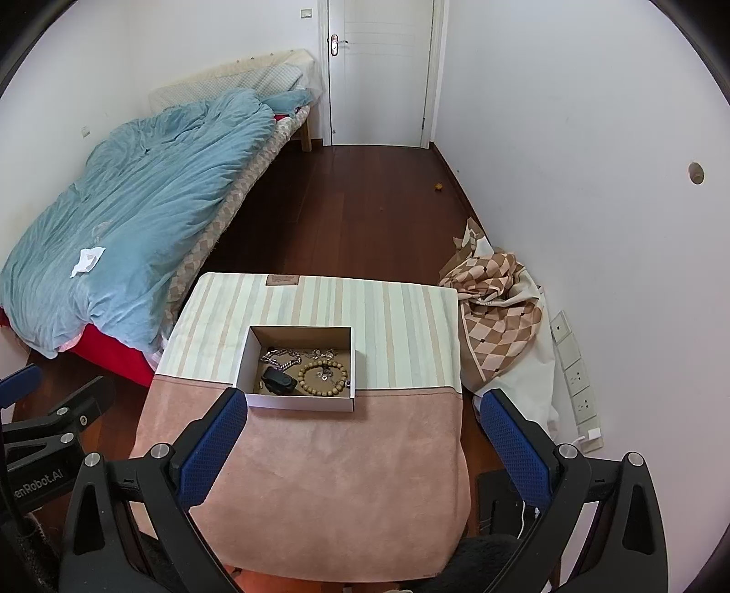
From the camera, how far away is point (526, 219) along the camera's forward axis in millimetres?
901

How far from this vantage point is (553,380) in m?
0.696

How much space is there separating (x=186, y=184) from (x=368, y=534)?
946mm

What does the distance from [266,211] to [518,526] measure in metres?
1.885

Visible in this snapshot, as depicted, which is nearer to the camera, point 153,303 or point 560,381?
point 153,303

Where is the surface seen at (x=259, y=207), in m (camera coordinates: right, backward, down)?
(-0.629, -1.550, -0.624)

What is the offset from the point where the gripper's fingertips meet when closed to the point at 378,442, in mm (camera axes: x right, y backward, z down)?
(22, -269, 167)

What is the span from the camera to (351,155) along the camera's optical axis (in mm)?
2024

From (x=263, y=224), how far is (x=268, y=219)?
4.8 centimetres

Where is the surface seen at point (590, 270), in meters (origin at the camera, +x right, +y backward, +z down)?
(0.624, -0.580, -0.108)

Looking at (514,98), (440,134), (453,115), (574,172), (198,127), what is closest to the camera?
(574,172)

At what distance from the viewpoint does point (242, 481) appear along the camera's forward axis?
34.7 centimetres

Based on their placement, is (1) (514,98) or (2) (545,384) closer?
(2) (545,384)

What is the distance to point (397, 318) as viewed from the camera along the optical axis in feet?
1.773

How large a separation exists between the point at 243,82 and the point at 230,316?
2089 mm

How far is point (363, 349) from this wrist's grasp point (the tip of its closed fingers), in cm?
37.1

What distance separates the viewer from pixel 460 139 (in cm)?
149.8

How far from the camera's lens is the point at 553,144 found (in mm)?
644

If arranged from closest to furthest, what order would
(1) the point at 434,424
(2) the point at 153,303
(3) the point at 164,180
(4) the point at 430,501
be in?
(4) the point at 430,501
(1) the point at 434,424
(2) the point at 153,303
(3) the point at 164,180

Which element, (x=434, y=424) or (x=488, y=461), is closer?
(x=434, y=424)

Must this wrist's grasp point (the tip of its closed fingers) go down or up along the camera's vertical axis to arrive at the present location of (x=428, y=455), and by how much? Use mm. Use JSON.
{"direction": "down", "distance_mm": 187}

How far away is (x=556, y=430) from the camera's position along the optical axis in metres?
0.653

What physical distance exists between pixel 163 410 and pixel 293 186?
5.368 ft

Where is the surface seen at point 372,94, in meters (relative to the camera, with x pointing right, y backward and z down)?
(0.073, -1.776, -1.731)

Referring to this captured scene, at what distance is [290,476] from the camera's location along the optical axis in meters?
0.360

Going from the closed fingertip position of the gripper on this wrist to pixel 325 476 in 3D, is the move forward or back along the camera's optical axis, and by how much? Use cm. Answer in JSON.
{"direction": "forward", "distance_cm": 23.4}

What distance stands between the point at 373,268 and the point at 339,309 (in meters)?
0.725
